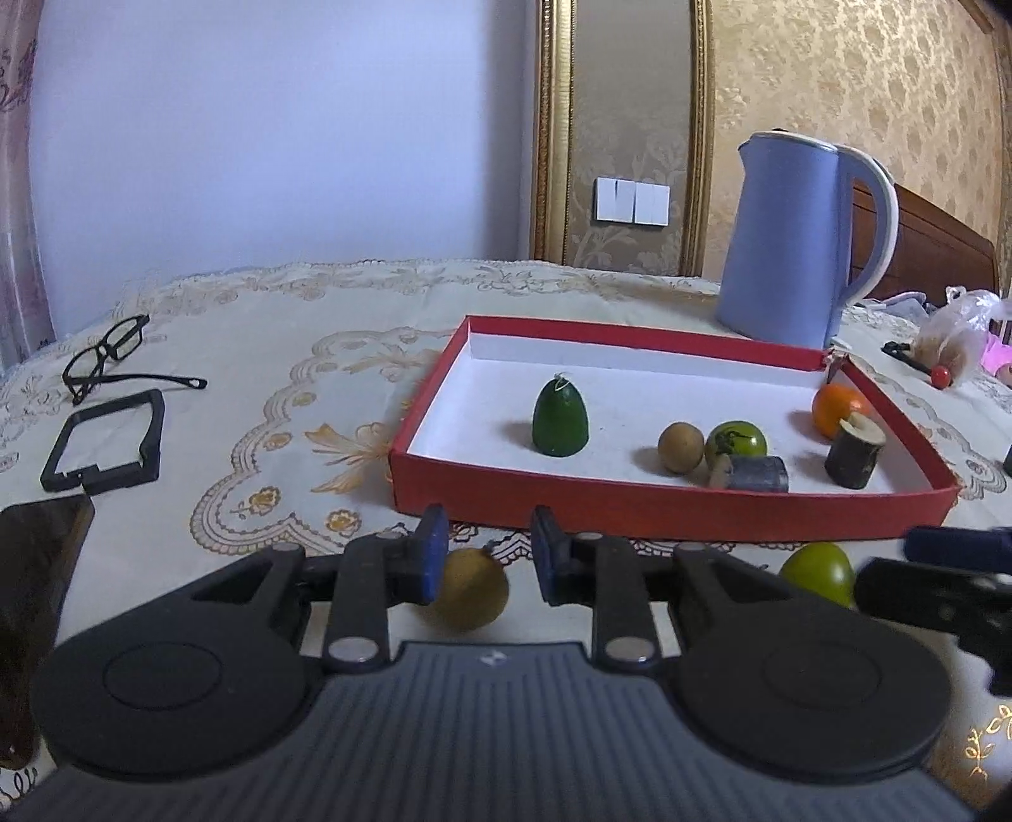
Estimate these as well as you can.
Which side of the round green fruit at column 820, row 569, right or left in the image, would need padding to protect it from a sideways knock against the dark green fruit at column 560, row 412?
left
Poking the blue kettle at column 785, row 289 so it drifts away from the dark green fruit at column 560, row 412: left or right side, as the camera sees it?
left
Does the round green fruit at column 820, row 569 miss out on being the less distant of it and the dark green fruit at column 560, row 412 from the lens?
no
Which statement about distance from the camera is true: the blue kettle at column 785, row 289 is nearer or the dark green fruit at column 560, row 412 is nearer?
the dark green fruit is nearer
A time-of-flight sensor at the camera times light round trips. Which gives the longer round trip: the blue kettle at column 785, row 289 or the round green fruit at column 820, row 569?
the blue kettle
